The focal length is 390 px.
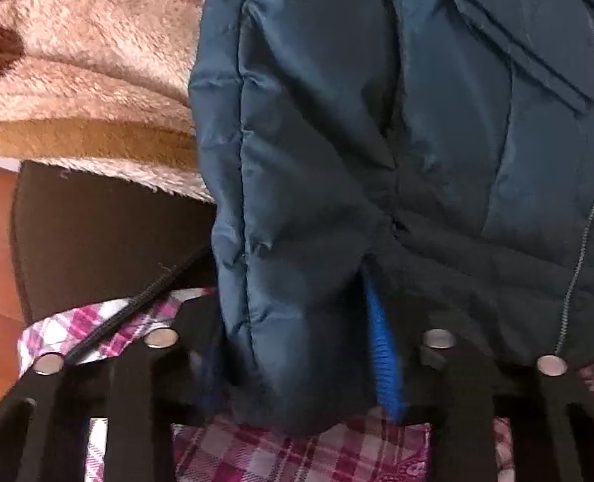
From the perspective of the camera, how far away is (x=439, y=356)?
75 millimetres

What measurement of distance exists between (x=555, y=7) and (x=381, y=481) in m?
0.275

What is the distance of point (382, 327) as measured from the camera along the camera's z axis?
0.089 metres

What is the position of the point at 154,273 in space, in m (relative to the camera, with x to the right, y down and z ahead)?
(-0.053, 0.013, 0.137)

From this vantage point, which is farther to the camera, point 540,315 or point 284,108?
point 540,315

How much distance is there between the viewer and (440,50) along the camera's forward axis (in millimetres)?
140

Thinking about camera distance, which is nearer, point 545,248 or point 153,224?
point 153,224

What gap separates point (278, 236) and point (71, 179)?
9.3 cm

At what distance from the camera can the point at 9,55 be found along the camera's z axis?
11.3cm

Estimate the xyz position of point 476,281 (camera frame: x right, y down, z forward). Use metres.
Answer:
(0.084, 0.022, 0.167)

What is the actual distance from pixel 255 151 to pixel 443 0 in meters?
0.117

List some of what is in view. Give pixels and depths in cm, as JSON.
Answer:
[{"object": "sleeve", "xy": [294, 275], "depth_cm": 9.8}, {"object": "dark teal quilted jacket", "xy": [432, 85], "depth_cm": 13.9}]

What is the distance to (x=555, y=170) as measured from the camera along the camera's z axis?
0.175m

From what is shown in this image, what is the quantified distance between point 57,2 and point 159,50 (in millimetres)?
53

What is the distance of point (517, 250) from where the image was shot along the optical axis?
0.574 feet

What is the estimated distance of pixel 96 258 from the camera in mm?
131

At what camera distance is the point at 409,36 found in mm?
136

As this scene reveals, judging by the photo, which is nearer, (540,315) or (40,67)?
(40,67)
